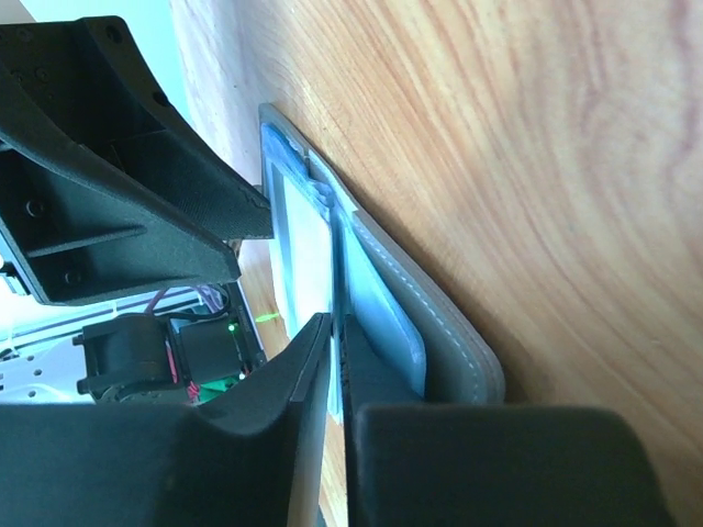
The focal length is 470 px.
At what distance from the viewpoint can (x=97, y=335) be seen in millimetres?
426

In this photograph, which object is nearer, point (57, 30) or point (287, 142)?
point (287, 142)

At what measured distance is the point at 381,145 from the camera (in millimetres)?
107

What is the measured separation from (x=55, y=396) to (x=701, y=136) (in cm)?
47.5

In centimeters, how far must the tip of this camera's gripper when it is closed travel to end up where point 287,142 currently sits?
6.6

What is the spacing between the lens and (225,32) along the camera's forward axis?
0.244 meters

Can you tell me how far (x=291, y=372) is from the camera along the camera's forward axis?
0.094 metres

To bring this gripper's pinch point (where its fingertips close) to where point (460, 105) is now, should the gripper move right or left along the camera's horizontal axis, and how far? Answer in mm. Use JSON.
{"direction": "right", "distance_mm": 24}

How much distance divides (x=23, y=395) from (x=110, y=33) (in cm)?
33.7

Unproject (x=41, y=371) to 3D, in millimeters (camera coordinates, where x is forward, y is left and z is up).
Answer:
(409, 270, -94)

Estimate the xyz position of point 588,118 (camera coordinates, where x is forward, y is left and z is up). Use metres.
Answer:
(0.055, -0.028, 0.017)

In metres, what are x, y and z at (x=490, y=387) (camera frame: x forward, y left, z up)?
(0.082, -0.024, -0.022)

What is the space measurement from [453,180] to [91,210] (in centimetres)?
14.3

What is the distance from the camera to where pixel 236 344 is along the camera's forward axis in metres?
0.466

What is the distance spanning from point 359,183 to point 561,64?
0.237 feet

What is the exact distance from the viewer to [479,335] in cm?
8.8

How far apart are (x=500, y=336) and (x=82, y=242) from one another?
0.155 meters

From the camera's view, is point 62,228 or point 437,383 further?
point 62,228

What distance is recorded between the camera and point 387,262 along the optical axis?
4.32 inches

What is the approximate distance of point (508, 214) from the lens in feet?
0.238

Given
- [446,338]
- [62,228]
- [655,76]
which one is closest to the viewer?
[655,76]

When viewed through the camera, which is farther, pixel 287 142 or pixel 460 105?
pixel 287 142

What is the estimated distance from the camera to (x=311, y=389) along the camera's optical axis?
0.325 ft

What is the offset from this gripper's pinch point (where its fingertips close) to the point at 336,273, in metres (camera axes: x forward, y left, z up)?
(-0.012, -0.001, 0.016)

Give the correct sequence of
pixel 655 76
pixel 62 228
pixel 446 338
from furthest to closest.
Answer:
pixel 62 228 > pixel 446 338 > pixel 655 76

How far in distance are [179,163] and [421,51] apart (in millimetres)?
146

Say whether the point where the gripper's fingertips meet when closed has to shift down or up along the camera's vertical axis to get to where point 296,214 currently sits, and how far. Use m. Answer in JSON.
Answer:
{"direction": "up", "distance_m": 0.036}
